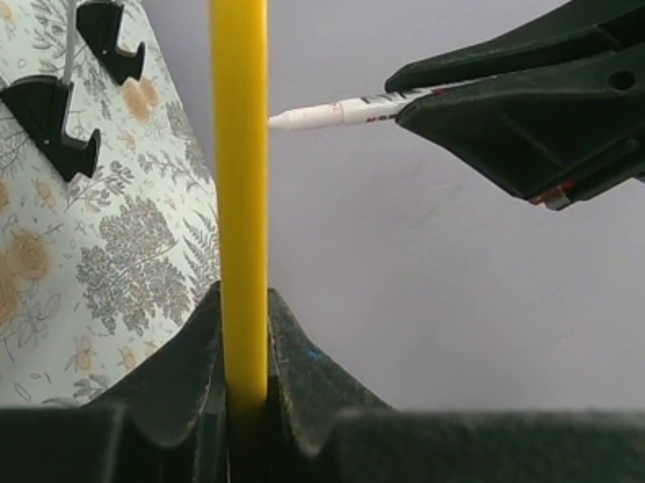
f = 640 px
Q1. Relative to the camera, is point (77,292) nearer than point (485,431)?
A1. Nope.

Q2. Where along the depth axis is point (262,444), counting from the camera? A rough figure will do. Reply in plain English.
A2. The camera is 92 millimetres from point (262,444).

Q3. what is distance of point (337,178) to the camera
A rough figure will do. Reply in plain English.
A3. I'd say 684 millimetres.

Q4. Range to point (294,255)? A rough figure will do. Reply in plain English.
A4. Somewhere near 704 millimetres.

